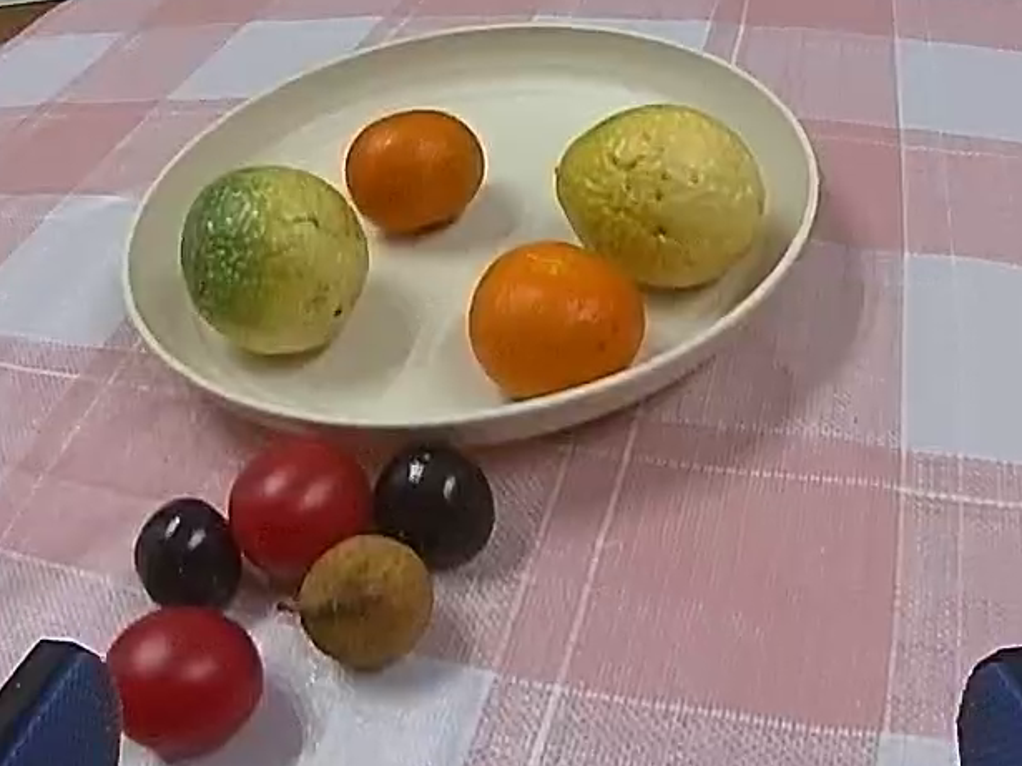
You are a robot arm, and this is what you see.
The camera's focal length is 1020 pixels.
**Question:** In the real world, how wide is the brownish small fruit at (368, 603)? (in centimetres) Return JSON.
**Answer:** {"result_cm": 2.4}

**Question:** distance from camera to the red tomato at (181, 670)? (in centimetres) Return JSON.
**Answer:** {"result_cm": 17.3}

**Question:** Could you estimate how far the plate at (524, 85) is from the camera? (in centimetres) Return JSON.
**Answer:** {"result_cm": 34.6}

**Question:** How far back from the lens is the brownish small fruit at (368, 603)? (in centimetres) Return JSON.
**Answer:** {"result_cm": 18.5}

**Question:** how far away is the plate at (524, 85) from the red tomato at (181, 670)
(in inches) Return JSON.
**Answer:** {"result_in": 9.5}

